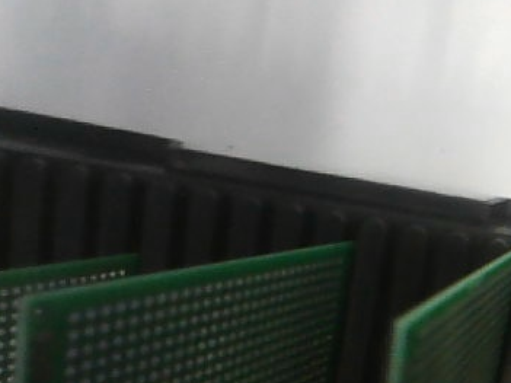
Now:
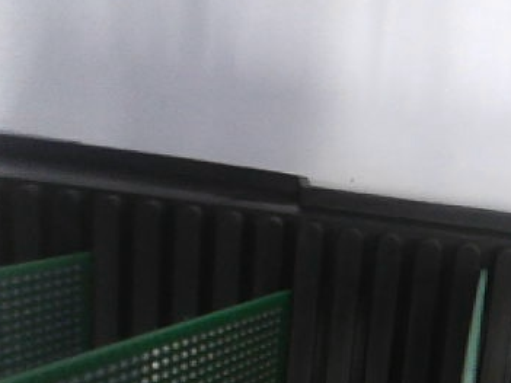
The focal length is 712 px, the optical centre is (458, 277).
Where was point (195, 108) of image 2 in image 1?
[63, 65]
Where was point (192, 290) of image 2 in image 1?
[34, 251]
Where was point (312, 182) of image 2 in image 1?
[186, 147]
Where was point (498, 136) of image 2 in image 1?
[385, 107]
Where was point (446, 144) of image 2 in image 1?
[330, 114]
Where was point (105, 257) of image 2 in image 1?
out of view
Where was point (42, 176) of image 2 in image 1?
out of view
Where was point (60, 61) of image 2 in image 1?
out of view
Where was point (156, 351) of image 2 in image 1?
out of view
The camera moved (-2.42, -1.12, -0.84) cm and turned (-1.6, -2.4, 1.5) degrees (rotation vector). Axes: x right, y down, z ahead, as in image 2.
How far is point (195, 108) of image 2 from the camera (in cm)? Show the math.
Match in image 1: (63, 65)
Lens distortion: small
Without the rotation = (63, 65) rotated by (1.6, 2.4, -1.5) degrees = (92, 58)
Shift in x = 92 - 195 = -103 px
Pixels from centre = 92 - 458 = -366 px
Depth = (focal length * move right - pixels from centre * move ahead) / shift = (712 * (-2.42) - (-366) * (-0.84)) / (-103) = (-1723.04 - 307.44) / (-103) = -2030.48 / (-103) = 19.7 cm
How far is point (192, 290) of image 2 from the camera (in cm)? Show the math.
Match in image 1: (34, 251)
Lens distortion: small
Without the rotation = (34, 251) rotated by (1.6, 2.4, -1.5) degrees = (72, 242)
Shift in x = 72 - 192 = -120 px
Pixels from centre = 72 - 458 = -386 px
Depth = (focal length * move right - pixels from centre * move ahead) / shift = (712 * (-2.42) - (-386) * (-0.84)) / (-120) = (-1723.04 - 324.24) / (-120) = -2047.28 / (-120) = 17.1 cm
